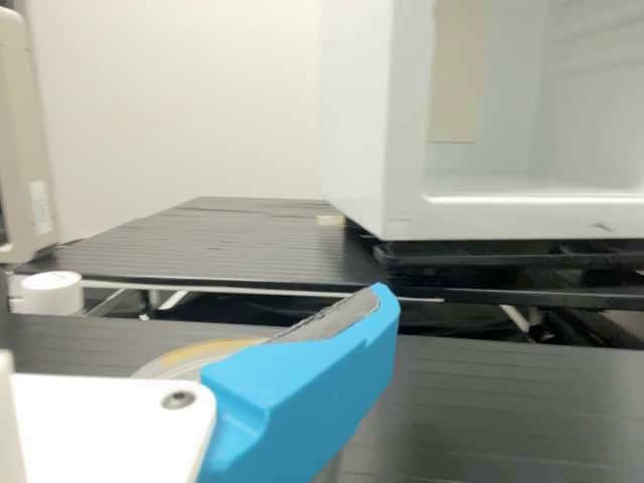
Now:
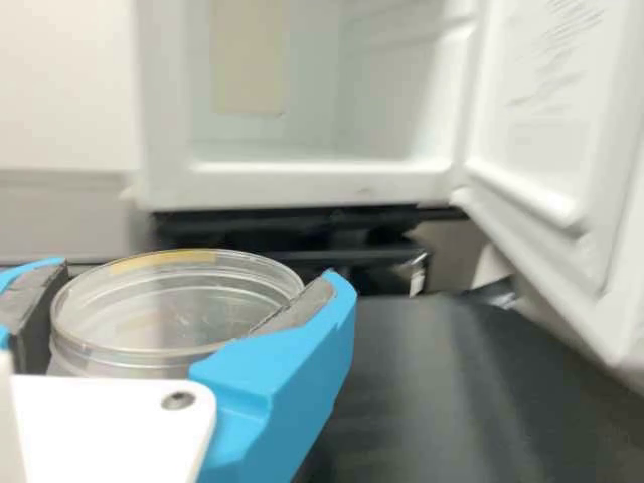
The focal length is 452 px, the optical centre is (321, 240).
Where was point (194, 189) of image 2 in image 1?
[423, 220]
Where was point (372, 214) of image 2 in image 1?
[606, 250]
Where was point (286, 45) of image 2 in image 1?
[484, 74]
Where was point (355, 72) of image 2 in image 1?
[561, 96]
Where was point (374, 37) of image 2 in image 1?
[589, 59]
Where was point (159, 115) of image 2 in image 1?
[399, 150]
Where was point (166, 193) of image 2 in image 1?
[398, 224]
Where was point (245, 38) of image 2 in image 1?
[443, 70]
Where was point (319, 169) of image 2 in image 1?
[551, 200]
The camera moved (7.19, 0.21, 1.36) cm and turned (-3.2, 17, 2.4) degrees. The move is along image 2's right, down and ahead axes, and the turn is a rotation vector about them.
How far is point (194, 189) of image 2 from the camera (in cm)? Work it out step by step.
In image 1: (423, 220)
Lens distortion: small
Corrected for the turn = (423, 220) rotated by (3.2, -17, -2.4) degrees = (286, 194)
Parallax in x = 286 - 194 = 92 px
Pixels from centre = 286 - 321 = -35 px
Depth = (focal length × move right - pixels from centre × move ahead) / parallax = (452 × 7.19 - (-35) × 1.36) / 92 = (3249.88 - (-47.6)) / 92 = 3297.48 / 92 = 35.8 cm
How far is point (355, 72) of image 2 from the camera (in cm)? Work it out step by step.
In image 1: (561, 96)
Lens distortion: small
Corrected for the turn = (561, 96) rotated by (3.2, -17, -2.4) degrees = (405, 77)
Parallax in x = 405 - 355 = 50 px
Pixels from centre = 405 - 321 = 84 px
Depth = (focal length × move right - pixels from centre × move ahead) / parallax = (452 × 7.19 - 84 × 1.36) / 50 = (3249.88 - 114.24) / 50 = 3135.64 / 50 = 62.7 cm
